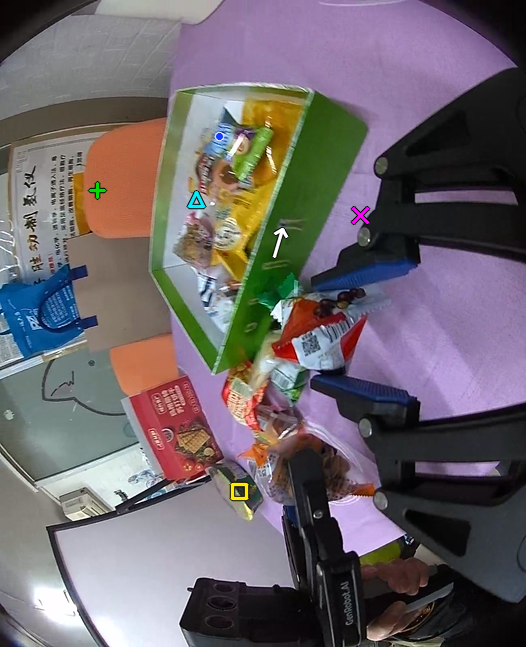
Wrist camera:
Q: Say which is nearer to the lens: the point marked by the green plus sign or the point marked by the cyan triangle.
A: The point marked by the cyan triangle
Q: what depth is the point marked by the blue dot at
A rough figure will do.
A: 14 centimeters
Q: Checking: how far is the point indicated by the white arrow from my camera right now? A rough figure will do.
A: 16 centimeters
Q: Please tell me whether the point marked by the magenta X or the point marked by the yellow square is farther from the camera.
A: The point marked by the yellow square
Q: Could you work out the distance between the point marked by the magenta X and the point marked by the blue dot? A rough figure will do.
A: 12 centimeters
